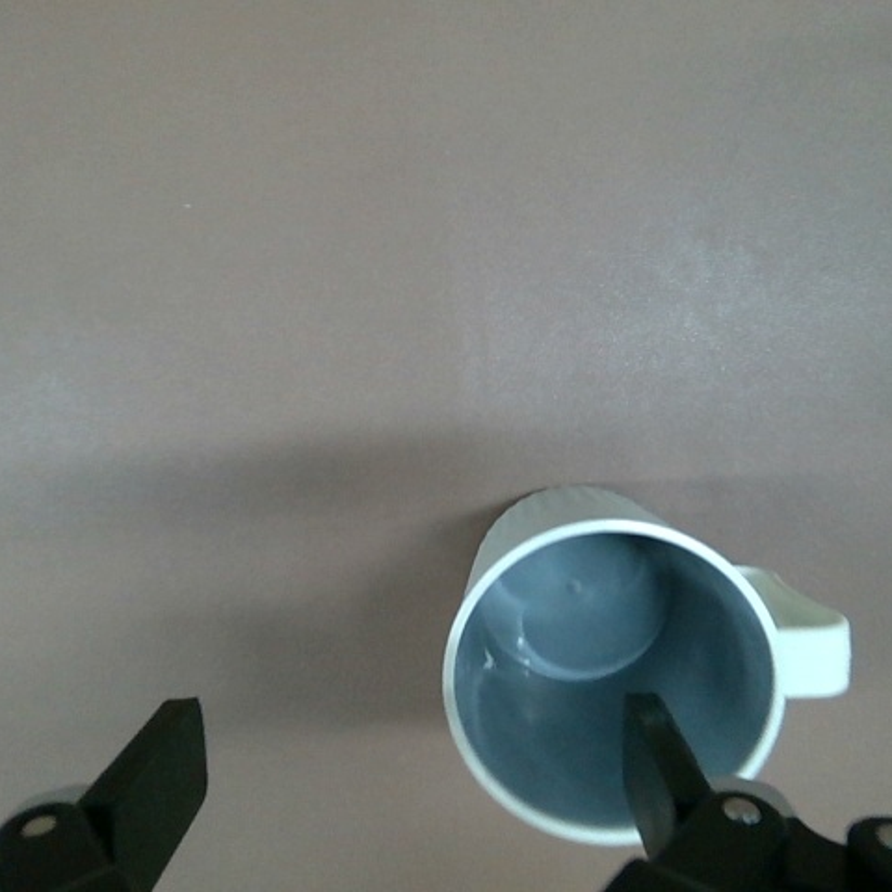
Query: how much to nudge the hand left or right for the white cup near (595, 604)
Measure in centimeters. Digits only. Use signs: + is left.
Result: -6.0
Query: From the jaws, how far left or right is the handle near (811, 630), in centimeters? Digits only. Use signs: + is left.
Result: -9.7
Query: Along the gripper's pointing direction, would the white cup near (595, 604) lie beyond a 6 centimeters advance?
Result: Yep.
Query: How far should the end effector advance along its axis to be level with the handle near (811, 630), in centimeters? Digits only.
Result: 1.4
